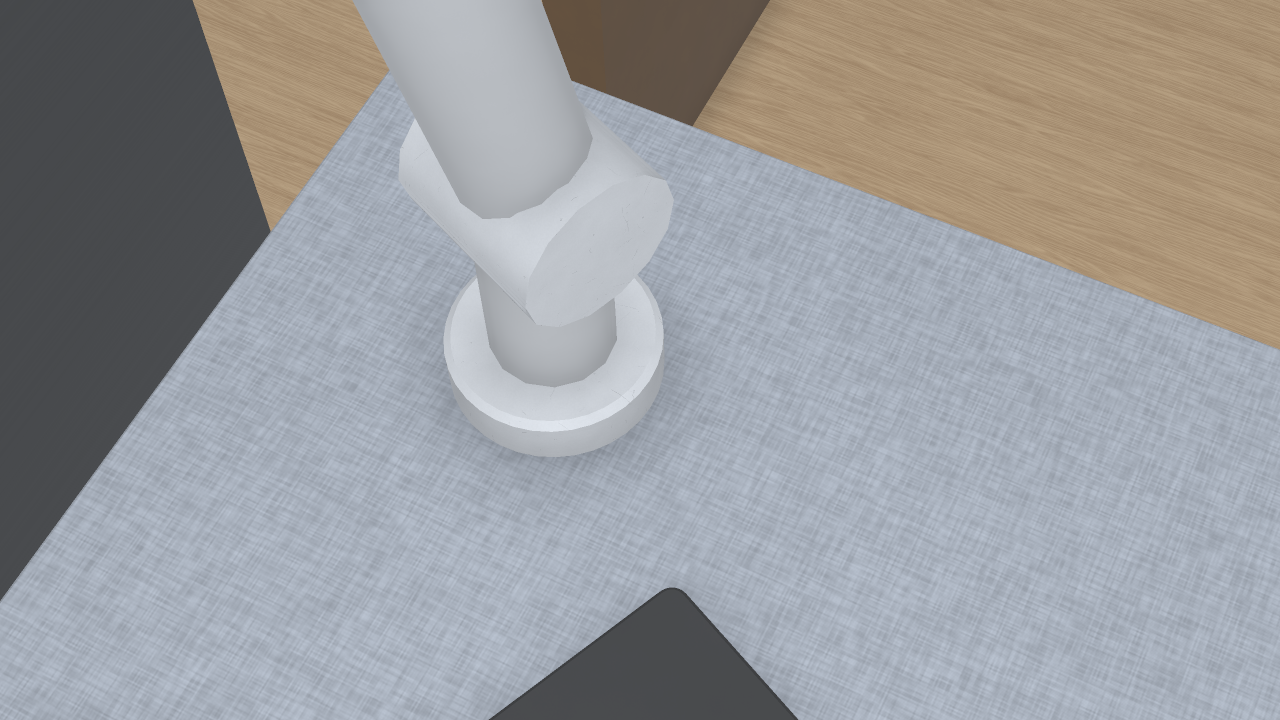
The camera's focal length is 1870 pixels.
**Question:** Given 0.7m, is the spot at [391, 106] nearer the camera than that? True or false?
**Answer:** false

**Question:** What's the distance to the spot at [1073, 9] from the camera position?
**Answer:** 2.318m

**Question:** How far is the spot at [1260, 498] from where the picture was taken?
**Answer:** 0.951m

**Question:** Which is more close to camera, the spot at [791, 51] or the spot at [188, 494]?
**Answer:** the spot at [188, 494]

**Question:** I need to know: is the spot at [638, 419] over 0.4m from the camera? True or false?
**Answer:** true

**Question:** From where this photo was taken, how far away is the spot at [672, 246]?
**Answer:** 1.041m

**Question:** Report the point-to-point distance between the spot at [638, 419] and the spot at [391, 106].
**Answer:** 0.261m

